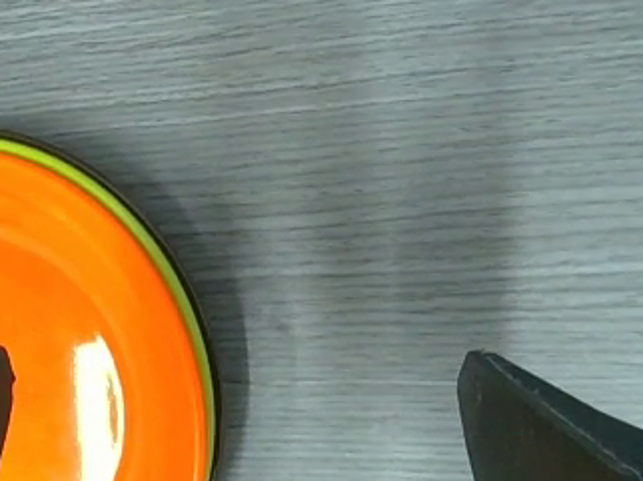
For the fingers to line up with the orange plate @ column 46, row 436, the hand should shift 5.5 centimetres left.
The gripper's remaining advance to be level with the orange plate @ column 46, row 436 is 2.8 centimetres.
